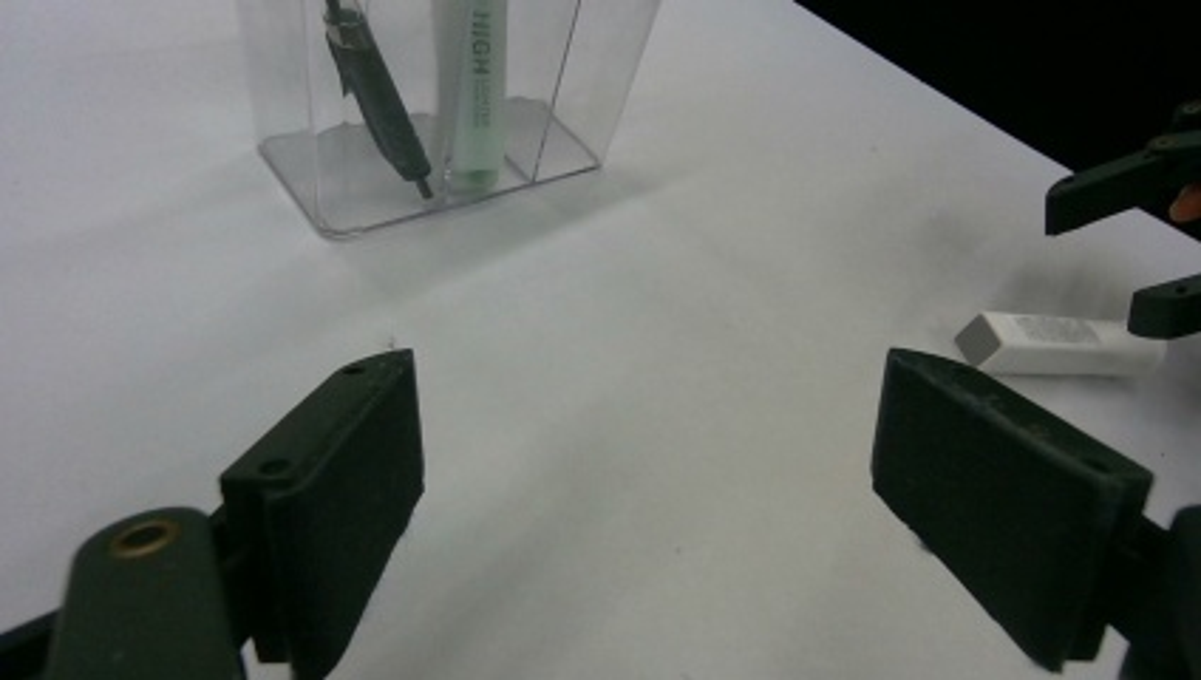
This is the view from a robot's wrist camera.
**Question:** I want to know how far the pale green marker is from the camera.
a. 15.4 inches
b. 7.5 inches
c. 3.7 inches
**Answer:** b.

**Question:** will need to grip the eraser, how wide is it
a. 3.3 inches
b. 2.2 inches
c. 0.9 inches
d. 1.4 inches
**Answer:** c.

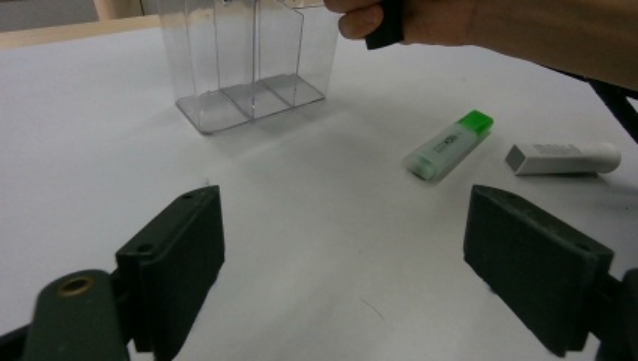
**Question:** I want to know how far the white tube is from the camera.
a. 10.2 inches
b. 22.6 inches
c. 15.1 inches
d. 6.8 inches
**Answer:** a.

**Question:** will need to grip the white tube, how wide is it
a. 0.9 inches
b. 1.8 inches
**Answer:** a.

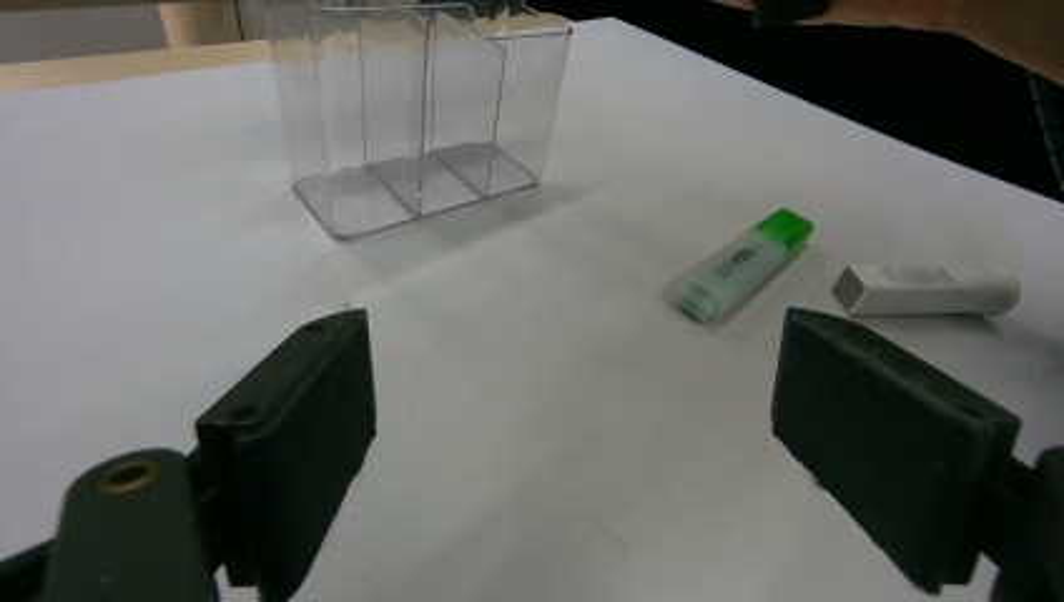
**Question:** I want to know how far the white marker is from the camera.
a. 10.3 inches
b. 6.6 inches
**Answer:** a.

**Question:** will need to grip the white marker, how wide is it
a. 1.8 inches
b. 0.9 inches
c. 3.5 inches
**Answer:** b.

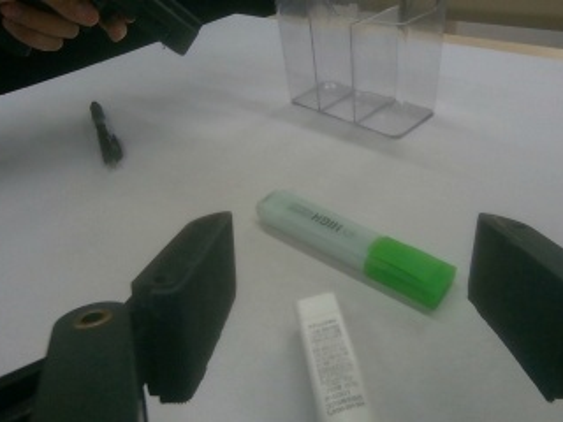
**Question:** I want to know how far the pen is from the camera.
a. 13.5 inches
b. 39.8 inches
c. 68.3 inches
d. 23.2 inches
**Answer:** a.

**Question:** will need to grip the highlighter, how wide is it
a. 1.7 inches
b. 0.4 inches
c. 0.9 inches
d. 3.2 inches
**Answer:** c.

